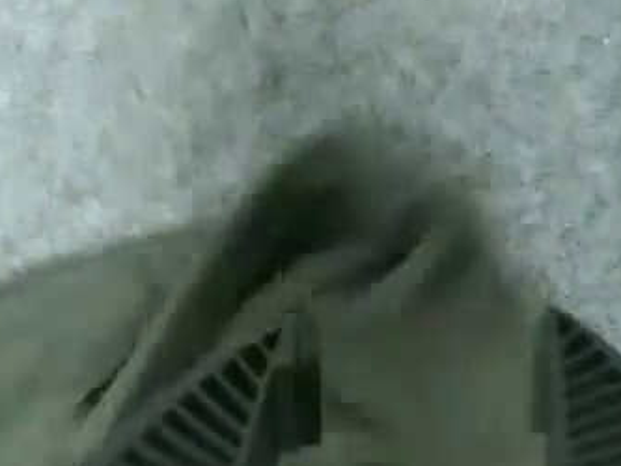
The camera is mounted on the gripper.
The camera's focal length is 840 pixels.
[INFO] viewer distance to the spot at x=222, y=414 (cm): 11.1
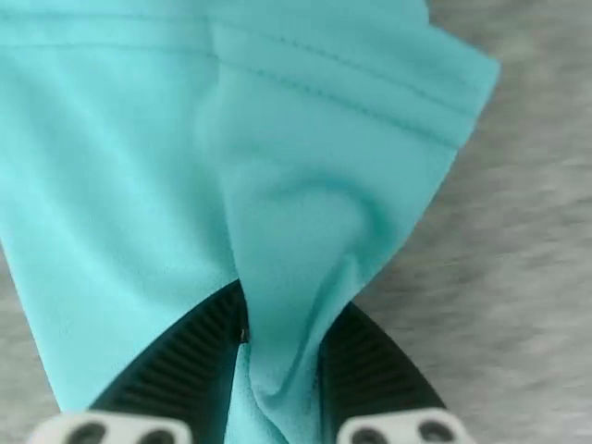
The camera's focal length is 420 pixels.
[INFO] viewer distance to the spot at x=328, y=50 (cm): 12.1
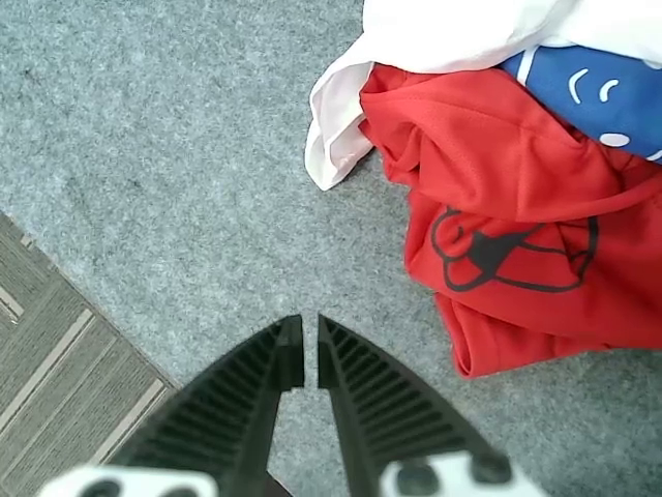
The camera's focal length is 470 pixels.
[INFO] viewer distance to the white shirt near x=465, y=26 (cm): 18.5
